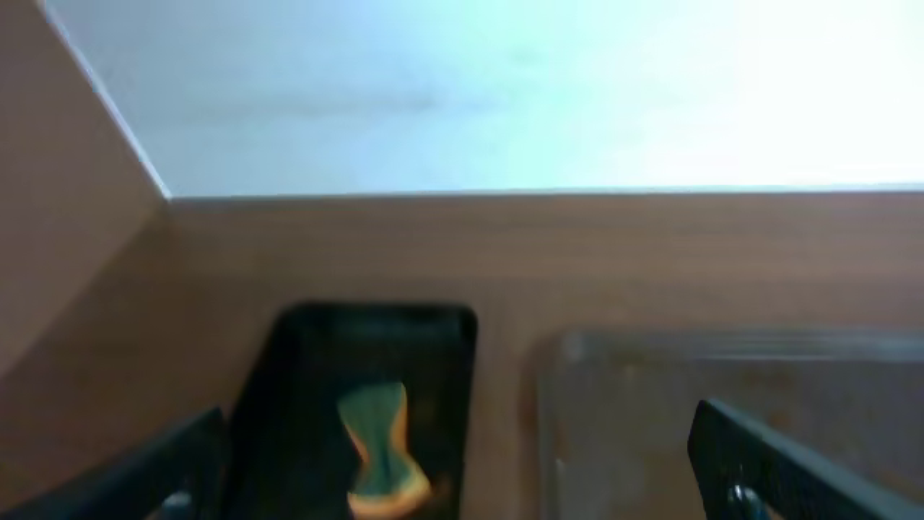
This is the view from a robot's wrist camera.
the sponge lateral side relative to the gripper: Left
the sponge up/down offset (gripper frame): 8 inches down
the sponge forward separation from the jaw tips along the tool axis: 6 inches
